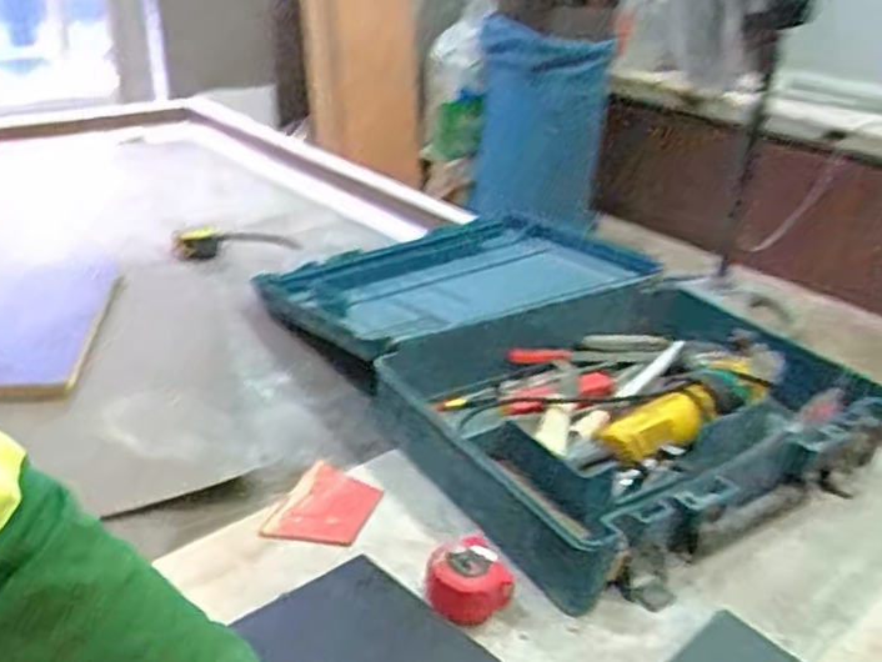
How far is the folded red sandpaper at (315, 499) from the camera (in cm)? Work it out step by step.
Edges: (327, 462), (277, 539)
Real span ≈ 8.9 cm
Apparent span = √((327 - 277)² + (539 - 462)²) = 92 px
Focal length ≈ 810 px
Depth = focal length · real span / apparent span = 810 · 8.9 / 92 = 78.4 cm
